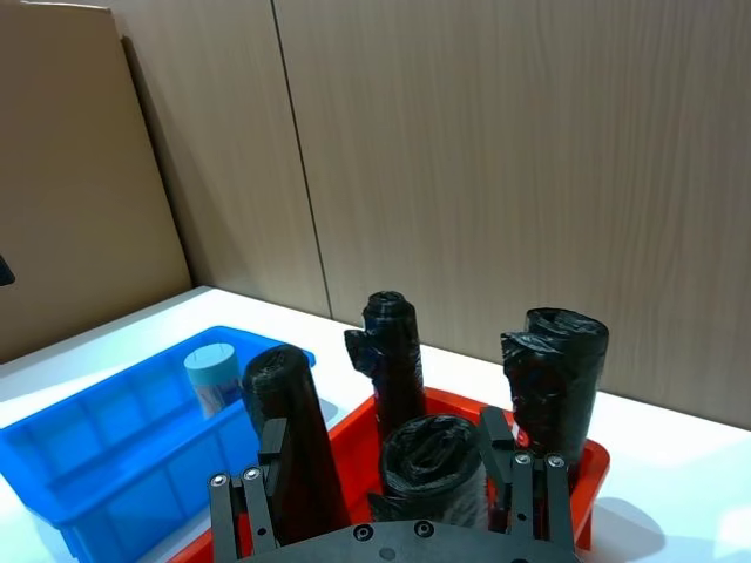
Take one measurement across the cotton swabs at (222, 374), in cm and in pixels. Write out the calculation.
Physical size ≈ 4.5 cm
Opposite edges: (194, 386), (238, 368)
Size in pixels = √((238 − 194)² + (386 − 368)²) = 48 px
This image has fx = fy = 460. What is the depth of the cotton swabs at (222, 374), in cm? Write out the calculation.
Distance = focal length × physical size / size in pixels = 460 × 4.5 / 48 = 43.1 cm
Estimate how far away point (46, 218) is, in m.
0.75
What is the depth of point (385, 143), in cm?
53.1
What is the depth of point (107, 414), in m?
0.47
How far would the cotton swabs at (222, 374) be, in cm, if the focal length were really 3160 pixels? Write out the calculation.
Distance = focal length × physical size / size in pixels = 3160 × 4.5 / 48 = 296.2 cm
